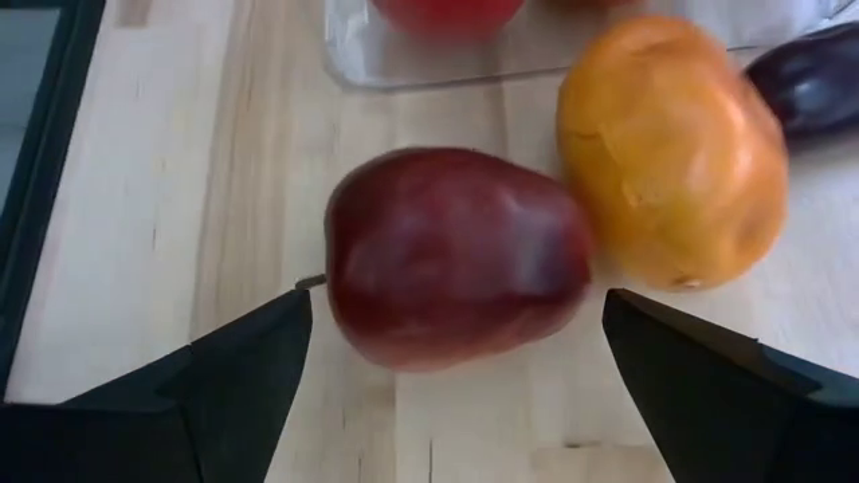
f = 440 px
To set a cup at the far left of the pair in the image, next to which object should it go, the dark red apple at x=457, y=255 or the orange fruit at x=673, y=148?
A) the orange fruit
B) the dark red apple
B
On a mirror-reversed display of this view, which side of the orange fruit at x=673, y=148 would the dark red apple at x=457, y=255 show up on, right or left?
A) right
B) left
A
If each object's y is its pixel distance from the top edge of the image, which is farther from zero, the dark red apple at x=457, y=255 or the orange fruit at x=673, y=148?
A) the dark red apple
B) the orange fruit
A
